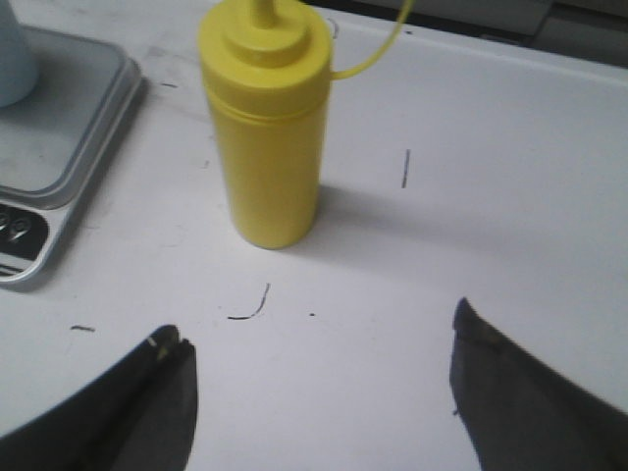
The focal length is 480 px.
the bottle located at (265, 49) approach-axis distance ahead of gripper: 4.8in
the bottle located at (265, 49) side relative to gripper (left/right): Left
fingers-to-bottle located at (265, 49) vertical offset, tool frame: 2.7in up
